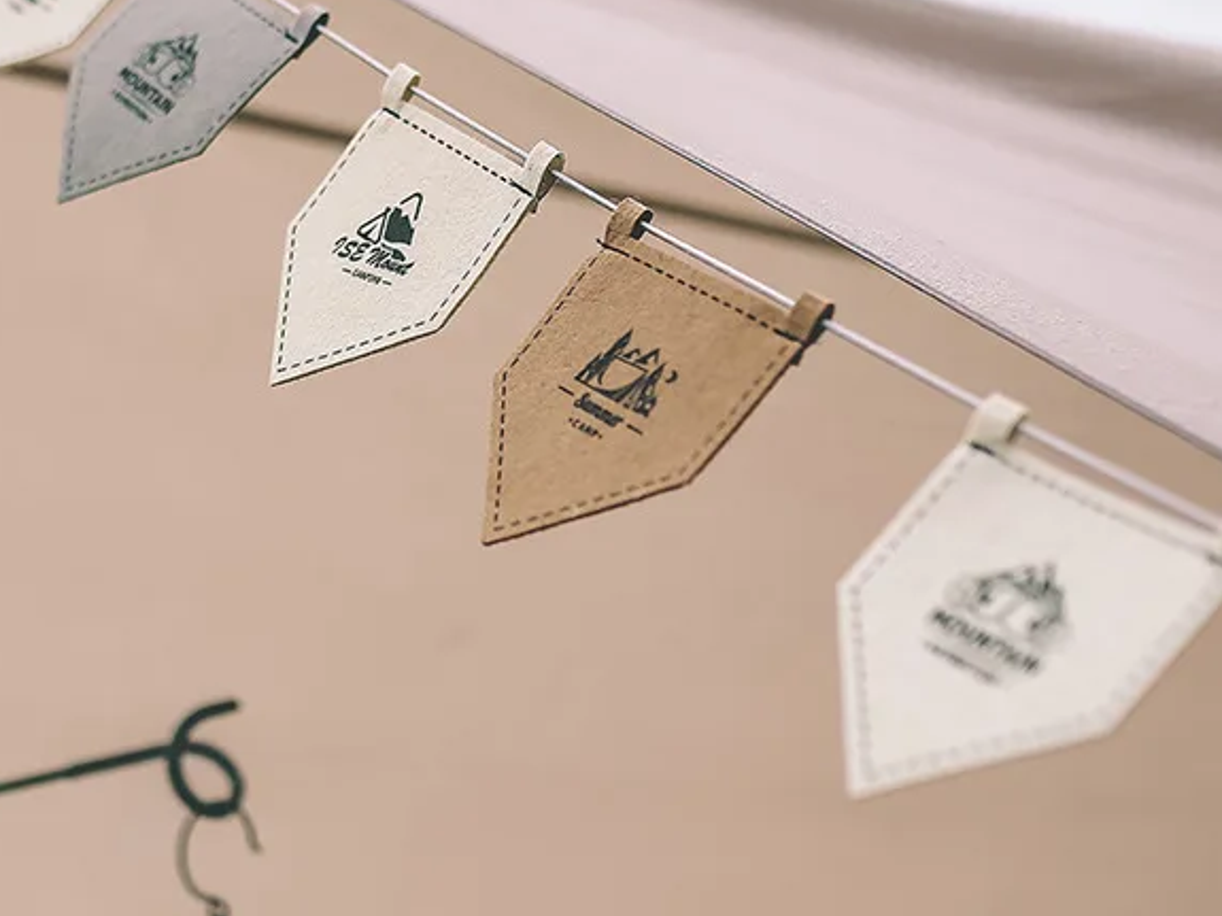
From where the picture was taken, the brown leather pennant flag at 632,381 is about 3.6 ft away.
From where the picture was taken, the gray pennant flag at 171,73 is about 4.5 ft away.
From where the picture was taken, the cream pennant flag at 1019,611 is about 3.2 ft away.
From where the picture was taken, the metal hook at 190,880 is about 5.1 ft away.
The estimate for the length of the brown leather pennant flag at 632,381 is 0.5 ft.
